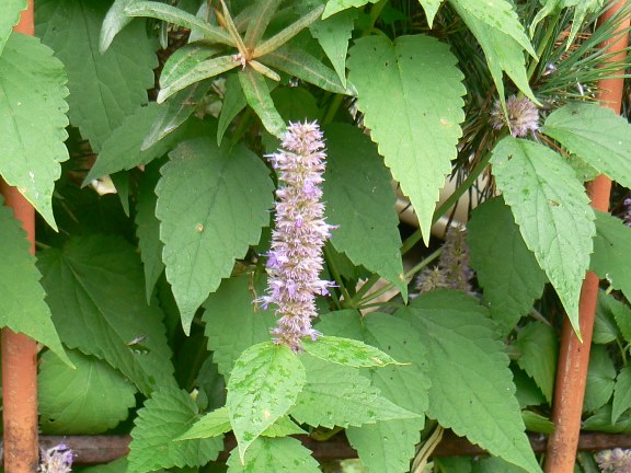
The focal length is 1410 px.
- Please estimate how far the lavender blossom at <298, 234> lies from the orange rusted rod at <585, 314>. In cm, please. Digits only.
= 22.0
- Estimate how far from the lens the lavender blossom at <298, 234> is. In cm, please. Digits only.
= 55.7
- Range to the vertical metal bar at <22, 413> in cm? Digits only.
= 65.3
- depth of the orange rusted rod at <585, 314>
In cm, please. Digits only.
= 71.8
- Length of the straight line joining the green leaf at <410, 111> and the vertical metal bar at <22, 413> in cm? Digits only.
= 22.6
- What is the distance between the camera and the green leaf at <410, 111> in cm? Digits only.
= 59.2
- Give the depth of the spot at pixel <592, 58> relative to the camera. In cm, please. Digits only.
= 67.1
